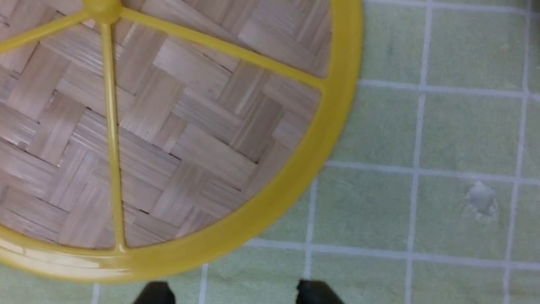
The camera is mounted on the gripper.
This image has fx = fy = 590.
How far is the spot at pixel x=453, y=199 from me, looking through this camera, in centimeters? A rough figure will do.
approximately 28 centimeters
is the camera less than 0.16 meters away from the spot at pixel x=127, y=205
nope
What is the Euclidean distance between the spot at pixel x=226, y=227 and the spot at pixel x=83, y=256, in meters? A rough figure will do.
approximately 0.06 meters
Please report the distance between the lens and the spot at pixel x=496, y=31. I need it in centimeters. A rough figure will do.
approximately 29 centimeters
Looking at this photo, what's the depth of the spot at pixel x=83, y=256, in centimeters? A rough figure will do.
approximately 24 centimeters
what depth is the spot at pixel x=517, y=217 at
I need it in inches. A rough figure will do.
approximately 11 inches
